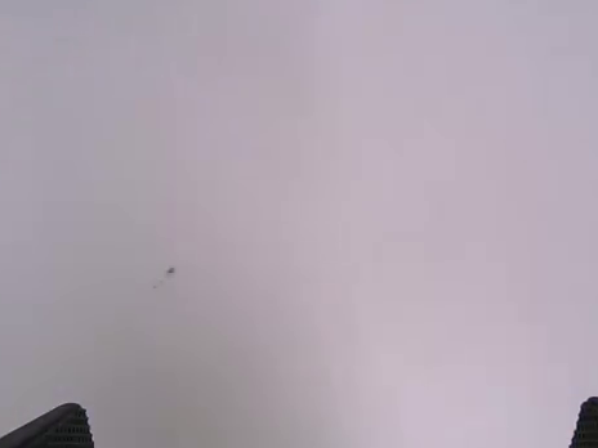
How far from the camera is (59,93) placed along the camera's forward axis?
256 millimetres

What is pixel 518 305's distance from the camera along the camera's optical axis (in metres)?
0.241

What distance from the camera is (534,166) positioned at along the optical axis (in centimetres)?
26.4

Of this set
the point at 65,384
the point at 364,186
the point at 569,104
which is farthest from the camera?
the point at 569,104

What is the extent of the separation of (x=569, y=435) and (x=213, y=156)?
21.8cm

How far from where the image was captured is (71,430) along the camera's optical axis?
0.089m

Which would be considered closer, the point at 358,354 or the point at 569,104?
the point at 358,354

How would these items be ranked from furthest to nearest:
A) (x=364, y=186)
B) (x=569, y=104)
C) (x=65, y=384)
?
(x=569, y=104)
(x=364, y=186)
(x=65, y=384)

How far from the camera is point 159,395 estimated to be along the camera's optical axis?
0.715 ft

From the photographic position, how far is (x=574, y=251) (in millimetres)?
252

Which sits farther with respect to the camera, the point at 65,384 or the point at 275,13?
the point at 275,13

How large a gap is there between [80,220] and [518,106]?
0.769ft

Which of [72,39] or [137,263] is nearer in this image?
[137,263]

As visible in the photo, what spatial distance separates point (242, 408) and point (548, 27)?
272 millimetres

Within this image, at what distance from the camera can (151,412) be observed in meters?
0.216

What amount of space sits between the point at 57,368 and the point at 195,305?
63mm

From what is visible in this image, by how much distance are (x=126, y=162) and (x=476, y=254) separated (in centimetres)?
17.7

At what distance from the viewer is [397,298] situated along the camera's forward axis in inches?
9.38

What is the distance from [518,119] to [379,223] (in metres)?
0.103

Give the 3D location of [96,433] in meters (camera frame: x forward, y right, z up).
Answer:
(0.212, -0.085, -0.088)

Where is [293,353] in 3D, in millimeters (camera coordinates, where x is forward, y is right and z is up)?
(227, -3, -59)

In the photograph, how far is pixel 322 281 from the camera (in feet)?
0.780

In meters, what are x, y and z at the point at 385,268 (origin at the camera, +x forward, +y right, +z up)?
(0.242, 0.042, -0.022)
